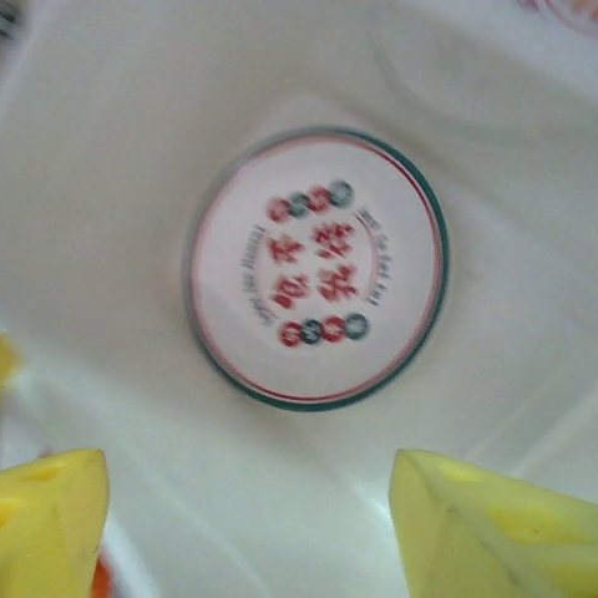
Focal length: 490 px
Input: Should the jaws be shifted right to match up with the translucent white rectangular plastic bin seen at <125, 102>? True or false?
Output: false
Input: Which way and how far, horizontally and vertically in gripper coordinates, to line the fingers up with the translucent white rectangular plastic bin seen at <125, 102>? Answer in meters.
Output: You'd move 0.078 m to the left and 0.045 m up.
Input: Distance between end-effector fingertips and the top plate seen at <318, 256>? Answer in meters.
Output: Looks like 0.235 m.
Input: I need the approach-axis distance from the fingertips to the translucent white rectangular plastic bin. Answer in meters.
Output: Approx. 0.258 m.
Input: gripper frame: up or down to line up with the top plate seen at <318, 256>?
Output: To aim directly at the top plate seen at <318, 256>, the end effector must shift, in its own frame, down.
